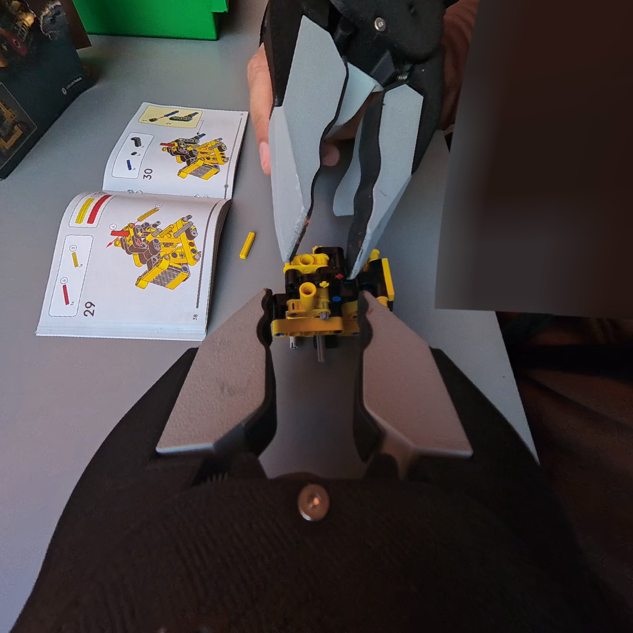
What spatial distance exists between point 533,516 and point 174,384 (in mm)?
90

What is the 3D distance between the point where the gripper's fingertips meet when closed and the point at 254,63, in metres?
0.14

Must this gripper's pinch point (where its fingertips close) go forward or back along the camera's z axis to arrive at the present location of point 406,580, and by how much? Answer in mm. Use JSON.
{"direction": "back", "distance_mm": 111}

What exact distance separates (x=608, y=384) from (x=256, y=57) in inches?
11.19

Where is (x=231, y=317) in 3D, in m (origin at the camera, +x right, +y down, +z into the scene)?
(-0.034, 0.001, 0.108)

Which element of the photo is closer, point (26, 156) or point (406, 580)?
point (406, 580)

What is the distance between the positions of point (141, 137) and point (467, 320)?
12.10 inches

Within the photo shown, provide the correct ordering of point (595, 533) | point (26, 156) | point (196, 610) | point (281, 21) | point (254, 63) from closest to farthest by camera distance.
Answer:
1. point (196, 610)
2. point (281, 21)
3. point (595, 533)
4. point (254, 63)
5. point (26, 156)

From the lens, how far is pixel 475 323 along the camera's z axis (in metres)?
0.19

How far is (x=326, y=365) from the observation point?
0.549 feet

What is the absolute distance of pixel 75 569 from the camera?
0.04 m

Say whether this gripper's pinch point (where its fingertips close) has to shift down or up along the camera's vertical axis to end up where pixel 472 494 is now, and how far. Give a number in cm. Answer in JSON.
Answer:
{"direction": "down", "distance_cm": 5.1}

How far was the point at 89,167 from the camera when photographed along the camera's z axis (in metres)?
0.22

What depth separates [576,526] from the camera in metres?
0.14

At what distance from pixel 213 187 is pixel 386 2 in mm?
156

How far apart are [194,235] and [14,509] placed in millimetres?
168

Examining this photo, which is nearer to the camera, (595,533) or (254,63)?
(595,533)

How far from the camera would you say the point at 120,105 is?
257 millimetres

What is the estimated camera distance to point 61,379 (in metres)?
0.15

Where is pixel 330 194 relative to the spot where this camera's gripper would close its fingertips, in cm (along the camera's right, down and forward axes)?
(1.2, -9.0, 7.6)

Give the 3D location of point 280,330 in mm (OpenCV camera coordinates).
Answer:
(-19, 7, 137)

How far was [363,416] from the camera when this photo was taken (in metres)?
0.07

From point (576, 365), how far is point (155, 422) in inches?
9.14

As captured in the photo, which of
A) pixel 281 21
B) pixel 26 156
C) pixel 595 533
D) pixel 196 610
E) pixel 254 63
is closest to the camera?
pixel 196 610

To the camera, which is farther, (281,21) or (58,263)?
(58,263)

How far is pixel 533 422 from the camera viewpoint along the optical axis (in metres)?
0.17

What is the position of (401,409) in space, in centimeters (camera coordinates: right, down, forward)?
(2.3, 2.5, 7.2)
